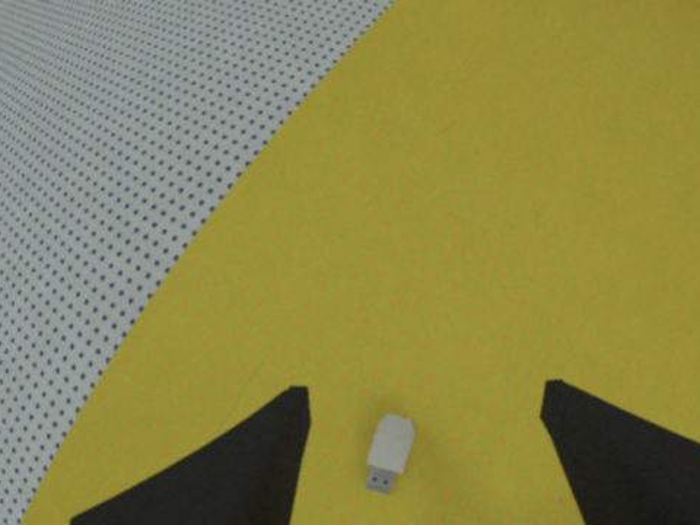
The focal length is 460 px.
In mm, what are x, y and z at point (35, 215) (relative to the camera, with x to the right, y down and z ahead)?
(-974, -146, 1194)

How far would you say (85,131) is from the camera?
4.239 ft

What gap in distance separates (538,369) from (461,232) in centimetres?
8.5

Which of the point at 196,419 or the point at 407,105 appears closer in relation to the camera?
the point at 196,419

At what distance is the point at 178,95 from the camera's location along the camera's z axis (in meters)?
1.314

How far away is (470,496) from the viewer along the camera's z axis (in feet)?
0.652

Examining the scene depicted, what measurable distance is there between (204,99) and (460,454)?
133.7 cm

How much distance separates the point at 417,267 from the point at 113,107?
4.745 feet

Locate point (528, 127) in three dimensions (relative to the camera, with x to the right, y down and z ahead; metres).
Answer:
(0.114, -0.087, 0.271)

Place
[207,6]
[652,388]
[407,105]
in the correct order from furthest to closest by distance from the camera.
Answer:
[207,6]
[407,105]
[652,388]

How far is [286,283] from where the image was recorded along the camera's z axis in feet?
0.791

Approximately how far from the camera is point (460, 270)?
0.240 m

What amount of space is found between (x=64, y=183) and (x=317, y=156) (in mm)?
1304

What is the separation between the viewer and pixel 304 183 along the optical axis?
26.2cm

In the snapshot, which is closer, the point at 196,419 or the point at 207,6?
the point at 196,419

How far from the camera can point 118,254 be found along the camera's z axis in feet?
3.712

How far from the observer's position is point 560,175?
0.258 m
